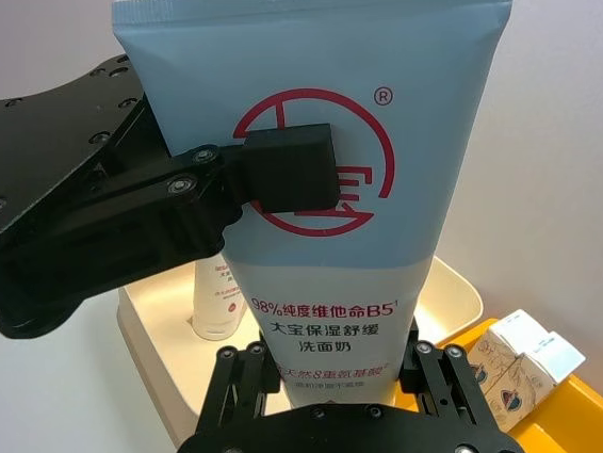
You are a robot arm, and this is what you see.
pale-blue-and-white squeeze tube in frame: 1
